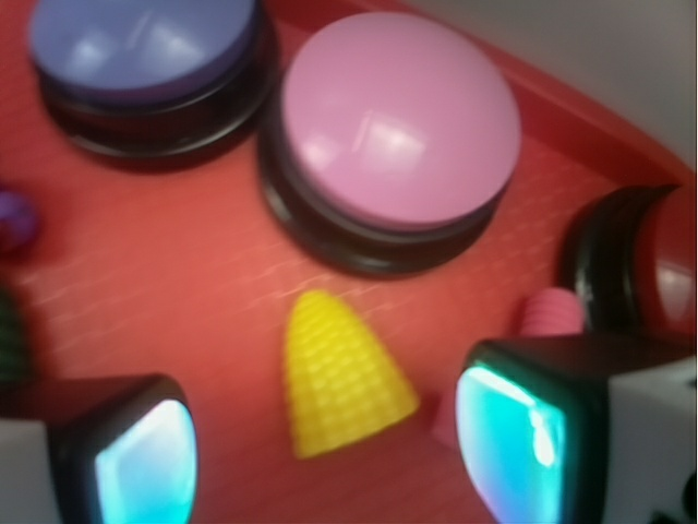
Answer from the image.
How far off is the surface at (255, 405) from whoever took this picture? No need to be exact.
About 108 millimeters
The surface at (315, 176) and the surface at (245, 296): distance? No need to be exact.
About 46 millimeters
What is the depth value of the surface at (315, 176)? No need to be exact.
About 92 millimeters
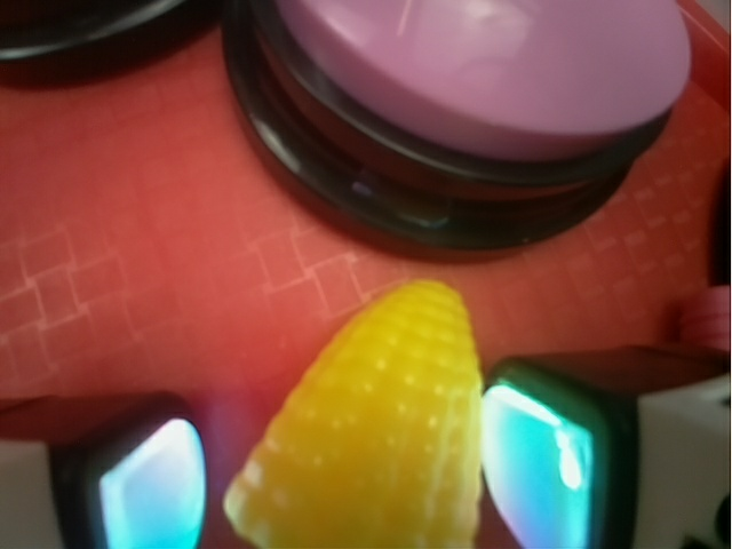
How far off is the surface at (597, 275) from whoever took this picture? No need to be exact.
About 76 millimeters
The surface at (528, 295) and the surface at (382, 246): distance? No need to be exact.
About 31 millimeters
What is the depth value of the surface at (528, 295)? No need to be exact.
About 74 millimeters
